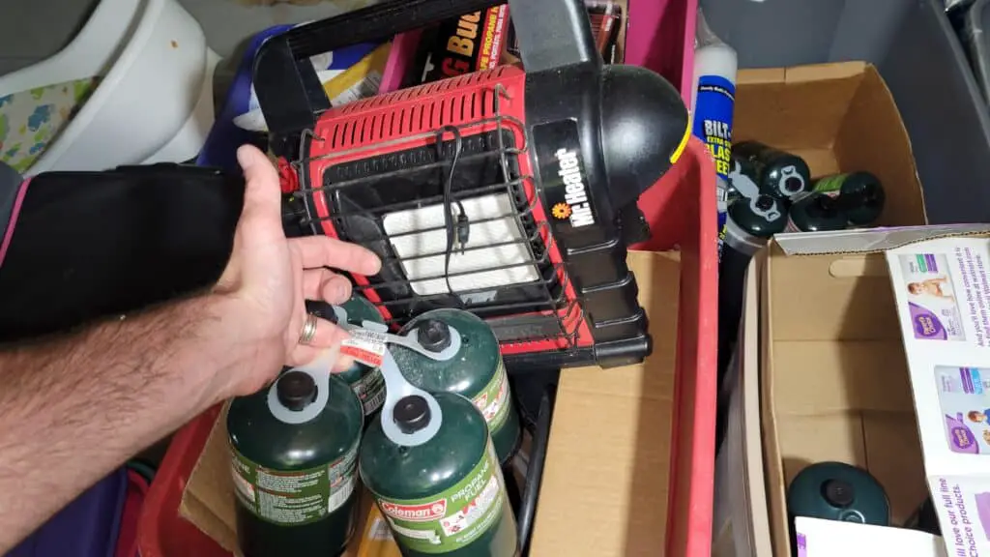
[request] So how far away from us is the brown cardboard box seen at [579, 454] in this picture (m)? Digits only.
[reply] 0.913
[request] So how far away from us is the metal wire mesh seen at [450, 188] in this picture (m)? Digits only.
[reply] 0.809
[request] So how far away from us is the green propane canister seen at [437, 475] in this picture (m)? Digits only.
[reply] 0.782
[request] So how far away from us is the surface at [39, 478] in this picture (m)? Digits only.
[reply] 0.686
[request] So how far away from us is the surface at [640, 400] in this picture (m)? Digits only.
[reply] 0.933
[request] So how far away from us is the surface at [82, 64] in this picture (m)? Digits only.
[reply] 1.208
